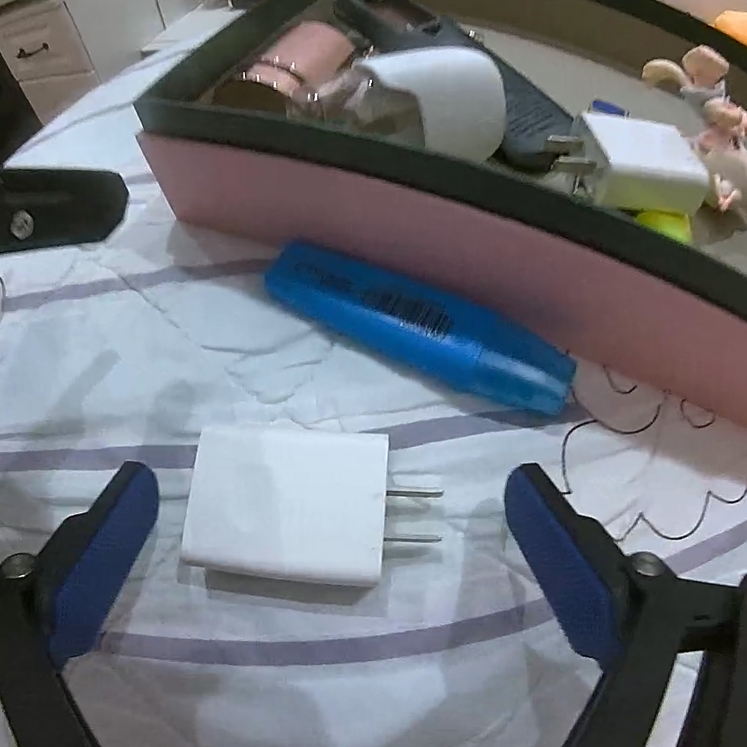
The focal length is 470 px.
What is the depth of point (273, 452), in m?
0.116
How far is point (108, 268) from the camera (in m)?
0.173
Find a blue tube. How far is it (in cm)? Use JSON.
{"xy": [414, 328], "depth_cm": 13.8}
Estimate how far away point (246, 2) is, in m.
0.867
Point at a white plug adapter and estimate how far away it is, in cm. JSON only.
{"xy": [288, 518], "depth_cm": 10.8}
